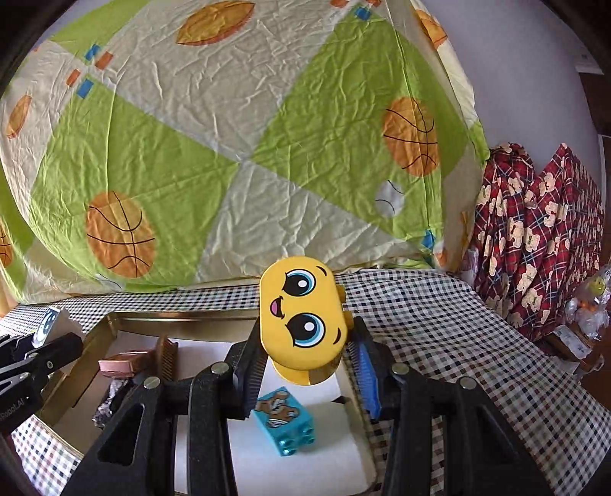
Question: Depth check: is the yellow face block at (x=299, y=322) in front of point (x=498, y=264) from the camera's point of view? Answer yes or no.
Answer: yes

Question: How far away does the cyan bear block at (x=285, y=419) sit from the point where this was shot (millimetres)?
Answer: 129 mm

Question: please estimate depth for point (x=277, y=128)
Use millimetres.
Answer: 317 mm

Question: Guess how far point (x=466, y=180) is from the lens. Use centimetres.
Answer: 45 cm

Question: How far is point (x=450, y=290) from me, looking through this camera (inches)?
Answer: 13 in

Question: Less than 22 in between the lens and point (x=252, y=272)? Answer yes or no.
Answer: yes

